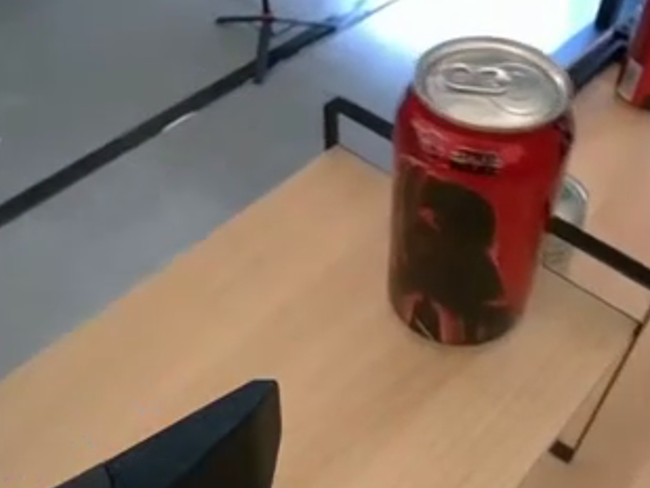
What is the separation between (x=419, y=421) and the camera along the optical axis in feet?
0.922

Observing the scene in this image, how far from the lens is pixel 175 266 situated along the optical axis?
0.346 meters

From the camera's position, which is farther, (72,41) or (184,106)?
(72,41)

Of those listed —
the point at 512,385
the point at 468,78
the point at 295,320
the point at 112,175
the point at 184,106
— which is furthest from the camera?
the point at 184,106

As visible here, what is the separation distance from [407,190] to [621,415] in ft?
0.939

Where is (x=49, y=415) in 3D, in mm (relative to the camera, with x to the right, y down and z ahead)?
(-113, 71, 293)

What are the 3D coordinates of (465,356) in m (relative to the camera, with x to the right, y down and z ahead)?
(0.064, 0.051, 0.301)

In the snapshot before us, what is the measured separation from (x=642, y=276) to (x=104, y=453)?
0.241 metres

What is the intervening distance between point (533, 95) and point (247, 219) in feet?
0.588

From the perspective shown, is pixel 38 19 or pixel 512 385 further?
pixel 38 19

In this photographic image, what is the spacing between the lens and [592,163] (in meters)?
0.610

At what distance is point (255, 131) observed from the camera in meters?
2.062

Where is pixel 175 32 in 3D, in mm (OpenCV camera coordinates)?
(-493, -709, 2429)

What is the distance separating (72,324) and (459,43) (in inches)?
59.31

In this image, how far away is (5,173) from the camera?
1.966 metres

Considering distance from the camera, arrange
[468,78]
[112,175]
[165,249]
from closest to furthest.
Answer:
1. [468,78]
2. [165,249]
3. [112,175]

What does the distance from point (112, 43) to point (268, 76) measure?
0.548m

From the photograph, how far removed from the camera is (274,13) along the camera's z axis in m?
2.515

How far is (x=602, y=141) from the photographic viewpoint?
0.630 m

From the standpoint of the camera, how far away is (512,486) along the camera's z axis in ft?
0.851

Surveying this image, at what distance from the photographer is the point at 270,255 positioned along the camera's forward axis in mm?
347

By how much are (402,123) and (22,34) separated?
2.506 m

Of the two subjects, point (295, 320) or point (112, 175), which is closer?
point (295, 320)
